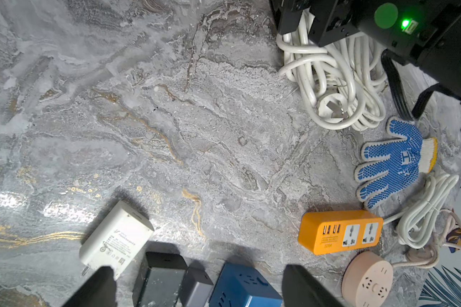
What left-right shift would put the TCP in line with the blue cube strip in millimeters?
Answer: 51 millimetres to the right
Estimate how much forward motion is left before the fingertips draw level with the blue cube strip. [millimeters]
Answer: 107 millimetres
In the tool frame, where vertically is the blue cube strip compared with the gripper's line of pointing in millimeters?
Answer: 187 millimetres down
